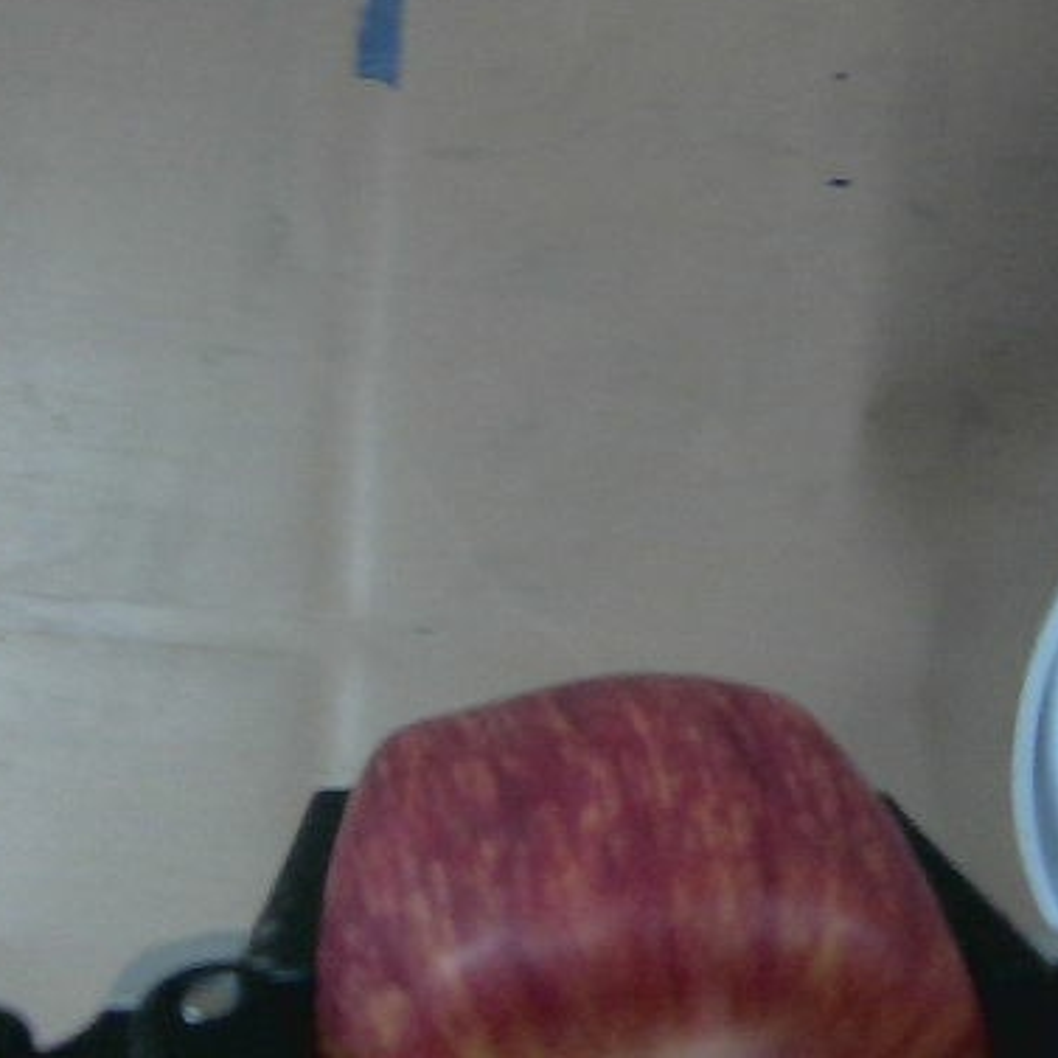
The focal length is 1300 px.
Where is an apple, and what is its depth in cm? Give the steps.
Pixel: (621, 862)
Endpoints: (329, 865), (916, 865)
Size in pixels = 916 − 329 = 587 px
True size ≈ 5.3 cm
Depth = focal length × true size ÷ size in pixels = 1300 × 5.3 ÷ 587 = 11.7 cm
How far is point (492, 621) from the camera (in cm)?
31.5
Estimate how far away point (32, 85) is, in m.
0.297
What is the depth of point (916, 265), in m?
0.301
